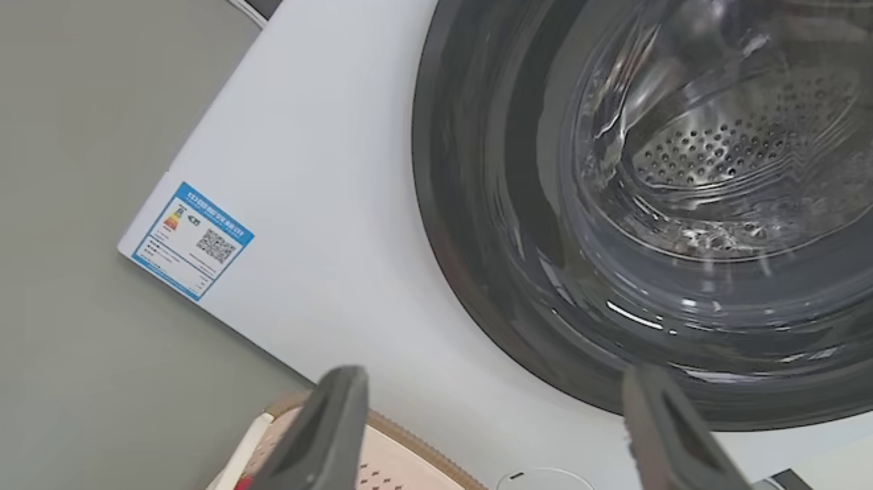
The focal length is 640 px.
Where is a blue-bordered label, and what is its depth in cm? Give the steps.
Pixel: (193, 245)
Edges: (156, 218), (223, 269)
Apparent span = √((223 - 156)² + (269 - 218)²) = 84 px
True span ≈ 6.9 cm
Depth = focal length · true span / apparent span = 640 · 6.9 / 84 = 52.6 cm
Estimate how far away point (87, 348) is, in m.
0.530
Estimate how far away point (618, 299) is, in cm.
53.0
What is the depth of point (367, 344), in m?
0.603
